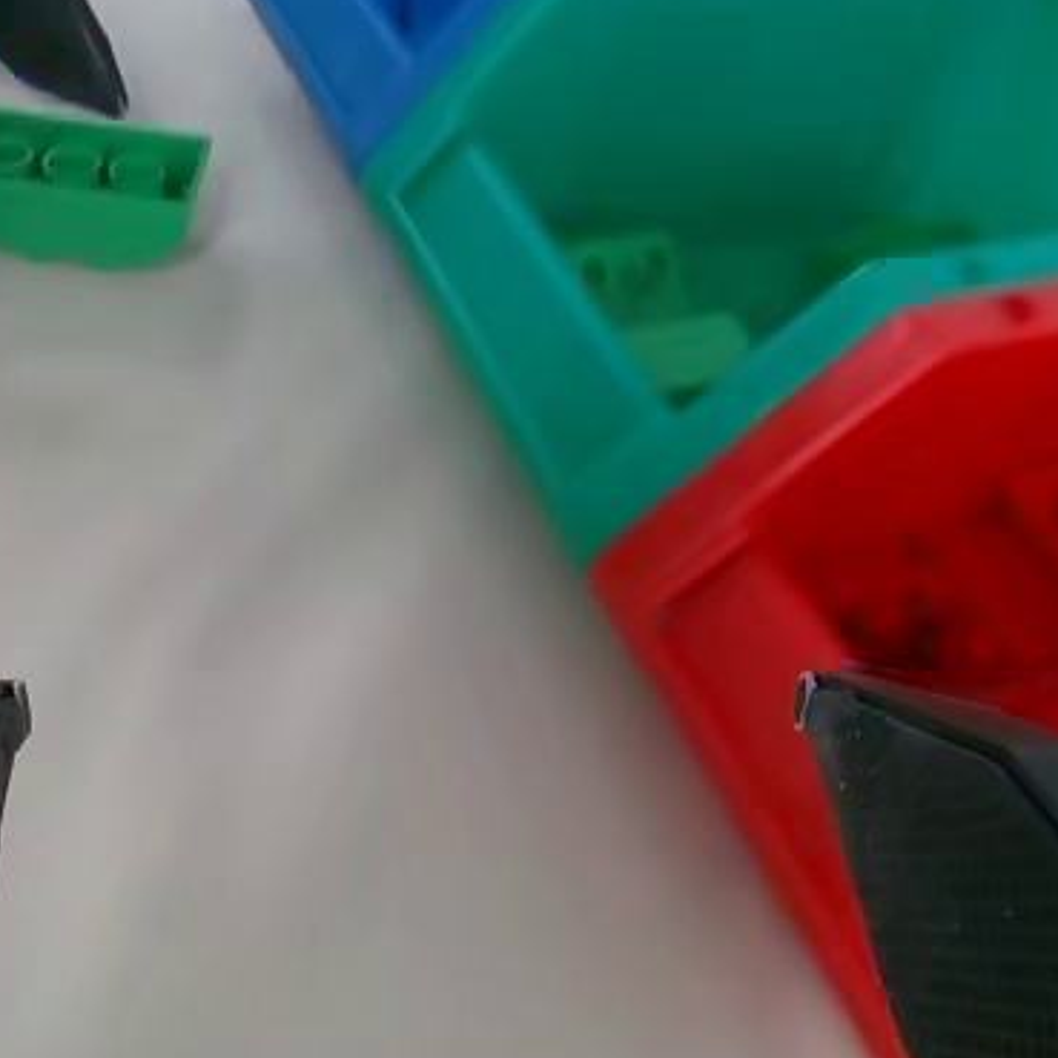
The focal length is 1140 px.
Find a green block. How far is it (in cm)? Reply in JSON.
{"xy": [90, 193], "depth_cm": 24.9}
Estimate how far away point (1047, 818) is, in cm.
6.8
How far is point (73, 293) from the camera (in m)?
0.28
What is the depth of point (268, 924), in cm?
18.5
